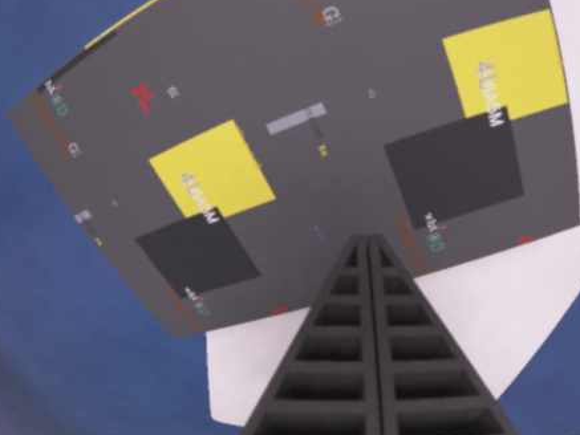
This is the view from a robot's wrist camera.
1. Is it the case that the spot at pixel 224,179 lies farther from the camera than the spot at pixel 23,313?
no
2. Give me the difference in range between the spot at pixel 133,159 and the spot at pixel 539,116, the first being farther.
32 mm
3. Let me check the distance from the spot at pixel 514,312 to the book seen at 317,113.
170 mm
